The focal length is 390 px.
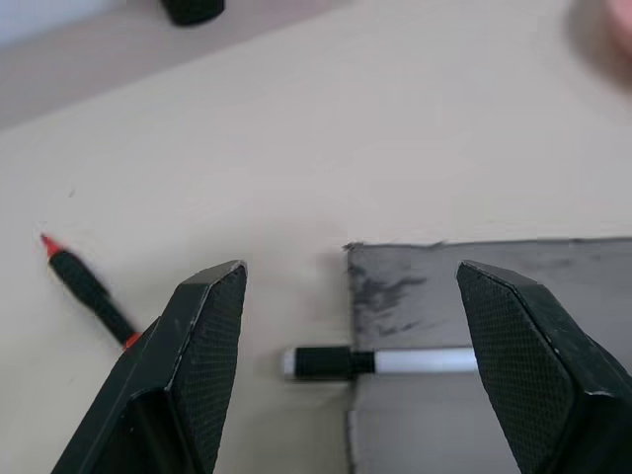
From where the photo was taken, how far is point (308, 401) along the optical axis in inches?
6.52

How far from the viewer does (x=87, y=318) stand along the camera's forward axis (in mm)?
211

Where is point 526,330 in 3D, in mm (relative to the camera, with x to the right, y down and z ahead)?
(39, 17, 71)

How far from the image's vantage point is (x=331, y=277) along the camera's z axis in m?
0.20

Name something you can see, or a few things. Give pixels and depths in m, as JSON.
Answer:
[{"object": "red marker", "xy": [87, 288], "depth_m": 0.214}, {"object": "white marker", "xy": [380, 362], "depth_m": 0.170}]

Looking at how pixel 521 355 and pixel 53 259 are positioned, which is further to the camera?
pixel 53 259

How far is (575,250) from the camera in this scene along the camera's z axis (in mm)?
179

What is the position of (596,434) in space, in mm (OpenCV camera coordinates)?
(43, 30, 59)

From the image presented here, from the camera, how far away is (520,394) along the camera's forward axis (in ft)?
0.24

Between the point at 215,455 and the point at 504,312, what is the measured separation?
64 millimetres

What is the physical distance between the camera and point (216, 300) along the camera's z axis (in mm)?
80

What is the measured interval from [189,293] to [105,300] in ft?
0.53

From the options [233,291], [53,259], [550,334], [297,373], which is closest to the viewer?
[550,334]

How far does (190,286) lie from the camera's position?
0.256ft

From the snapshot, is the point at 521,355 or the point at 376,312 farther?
the point at 376,312

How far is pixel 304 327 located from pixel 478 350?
4.07 inches

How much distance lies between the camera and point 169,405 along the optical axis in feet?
0.19
